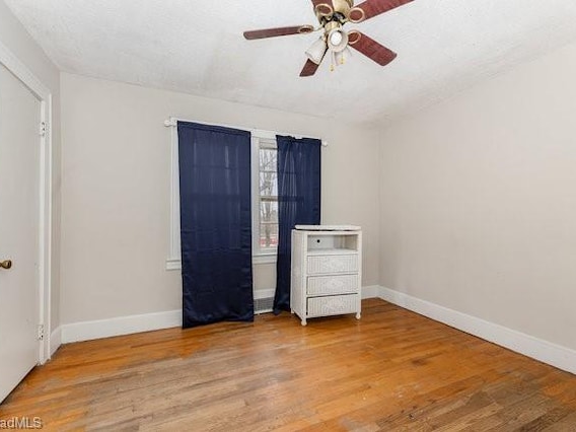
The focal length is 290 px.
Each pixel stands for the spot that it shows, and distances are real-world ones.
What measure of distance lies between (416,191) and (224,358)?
2828 millimetres

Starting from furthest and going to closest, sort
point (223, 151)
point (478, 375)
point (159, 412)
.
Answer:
point (223, 151) > point (478, 375) > point (159, 412)

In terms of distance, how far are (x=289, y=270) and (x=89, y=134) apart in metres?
2.49

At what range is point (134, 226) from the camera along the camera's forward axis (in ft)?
9.53

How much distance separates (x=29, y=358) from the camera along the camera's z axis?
2116 millimetres

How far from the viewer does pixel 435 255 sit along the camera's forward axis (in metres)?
3.25

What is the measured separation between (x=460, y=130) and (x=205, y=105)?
2.76m

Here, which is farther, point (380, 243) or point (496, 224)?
point (380, 243)

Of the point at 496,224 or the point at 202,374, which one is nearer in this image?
the point at 202,374

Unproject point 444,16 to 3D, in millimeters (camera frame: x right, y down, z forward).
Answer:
(1031, -1308, 1851)

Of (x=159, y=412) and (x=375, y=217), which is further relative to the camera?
(x=375, y=217)

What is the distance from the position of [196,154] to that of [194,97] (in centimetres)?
65

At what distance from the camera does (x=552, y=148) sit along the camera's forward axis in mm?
2247

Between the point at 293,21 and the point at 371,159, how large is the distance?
2.51m

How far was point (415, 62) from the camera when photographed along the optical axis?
2.40m

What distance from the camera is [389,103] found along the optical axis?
10.7ft

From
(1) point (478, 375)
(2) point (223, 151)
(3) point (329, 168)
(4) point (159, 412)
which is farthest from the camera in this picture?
(3) point (329, 168)

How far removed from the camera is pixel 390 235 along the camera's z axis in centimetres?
390

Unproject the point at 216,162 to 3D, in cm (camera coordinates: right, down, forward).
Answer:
(-78, -58, 313)

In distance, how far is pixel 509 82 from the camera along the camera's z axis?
2516 mm

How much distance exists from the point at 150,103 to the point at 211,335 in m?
2.42

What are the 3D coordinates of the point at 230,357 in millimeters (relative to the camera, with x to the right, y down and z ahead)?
(-476, 1182, 2389)

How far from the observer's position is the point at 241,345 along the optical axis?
8.57ft
